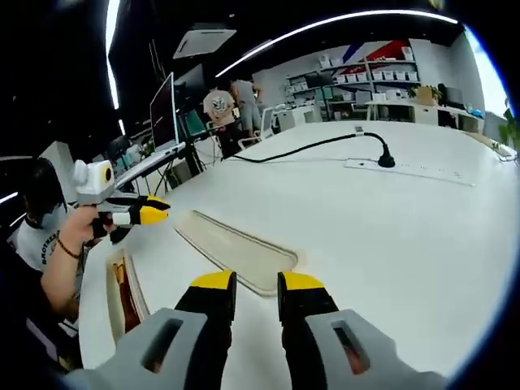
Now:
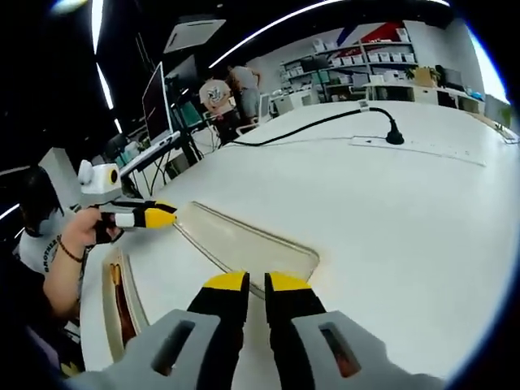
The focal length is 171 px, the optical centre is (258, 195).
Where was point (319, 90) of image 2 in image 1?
[322, 106]
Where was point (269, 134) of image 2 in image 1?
[268, 152]
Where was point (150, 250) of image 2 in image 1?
[153, 251]
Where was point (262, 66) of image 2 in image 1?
[268, 79]
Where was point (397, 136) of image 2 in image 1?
[389, 160]
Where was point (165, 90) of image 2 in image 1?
[174, 101]
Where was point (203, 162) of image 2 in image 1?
[205, 174]
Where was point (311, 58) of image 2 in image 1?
[316, 74]
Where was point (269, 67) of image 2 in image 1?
[274, 81]
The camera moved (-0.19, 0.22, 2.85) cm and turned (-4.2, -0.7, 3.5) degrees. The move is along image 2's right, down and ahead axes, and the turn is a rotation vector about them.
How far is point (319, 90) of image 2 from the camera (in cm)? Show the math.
In image 1: (322, 106)
Lens distortion: too large to triangulate
Depth by eye ≈ 332.2 cm
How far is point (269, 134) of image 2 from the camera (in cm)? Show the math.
In image 1: (268, 152)
Lens distortion: small
With the camera's turn undone = (268, 152) rotated by (4.2, 0.7, -3.5) degrees = (267, 138)
Disparity in y = 138 - 134 = 4 px, too small to triangulate
Depth by eye ≈ 50.0 cm
